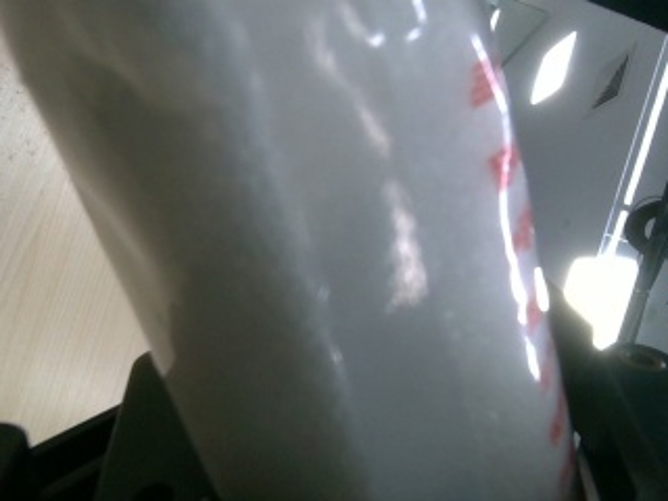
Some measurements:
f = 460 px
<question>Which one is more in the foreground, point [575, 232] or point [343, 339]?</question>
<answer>point [343, 339]</answer>
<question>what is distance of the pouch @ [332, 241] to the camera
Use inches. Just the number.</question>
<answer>2.1</answer>
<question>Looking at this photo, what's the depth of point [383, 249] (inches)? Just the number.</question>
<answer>2.2</answer>
